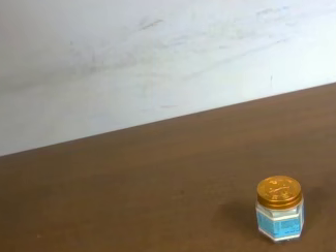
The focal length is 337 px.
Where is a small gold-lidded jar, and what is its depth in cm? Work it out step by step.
Position in the image: (280, 209)
Edges: (278, 175), (281, 239)
Apparent size = sqrt((281 - 278)^2 + (239 - 175)^2) = 64 px
True size: about 6.0 cm
Depth = focal length * true size / apparent size = 337 * 6.0 / 64 = 31.6 cm
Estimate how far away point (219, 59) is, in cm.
58.0
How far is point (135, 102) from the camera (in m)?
0.618
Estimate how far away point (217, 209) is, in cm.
38.0
